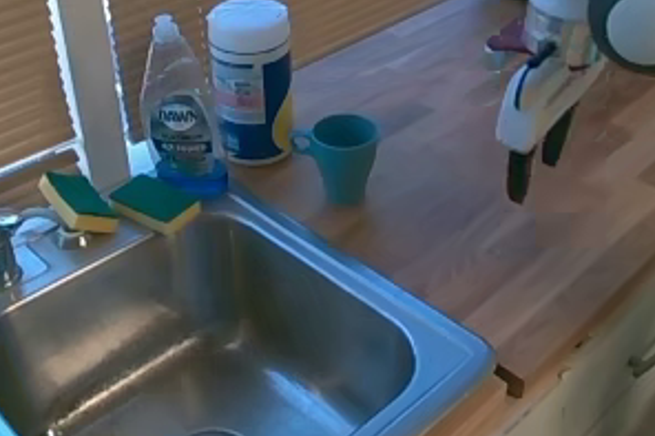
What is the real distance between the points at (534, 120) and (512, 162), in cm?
9.0
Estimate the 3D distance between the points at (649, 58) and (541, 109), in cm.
15.2
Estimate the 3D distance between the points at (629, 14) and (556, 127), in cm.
29.7
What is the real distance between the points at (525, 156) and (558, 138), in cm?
10.4
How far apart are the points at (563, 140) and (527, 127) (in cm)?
16.7
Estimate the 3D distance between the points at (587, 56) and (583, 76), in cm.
8.1
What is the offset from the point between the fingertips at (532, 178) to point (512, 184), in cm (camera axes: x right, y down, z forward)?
-3.2, 0.4, -4.4
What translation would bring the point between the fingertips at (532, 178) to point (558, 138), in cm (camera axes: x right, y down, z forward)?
3.1, -4.4, 0.4
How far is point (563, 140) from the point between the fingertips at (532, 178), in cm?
5.5
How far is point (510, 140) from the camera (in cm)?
87.1
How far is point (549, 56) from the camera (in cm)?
86.9
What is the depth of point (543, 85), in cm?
84.3
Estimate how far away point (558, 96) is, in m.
0.896
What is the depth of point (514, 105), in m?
0.854
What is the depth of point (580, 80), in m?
0.941
